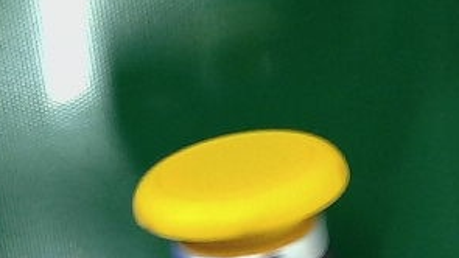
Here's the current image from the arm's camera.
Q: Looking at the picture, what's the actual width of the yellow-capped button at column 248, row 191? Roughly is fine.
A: 4 centimeters
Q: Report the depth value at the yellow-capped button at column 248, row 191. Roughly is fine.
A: 14 centimeters
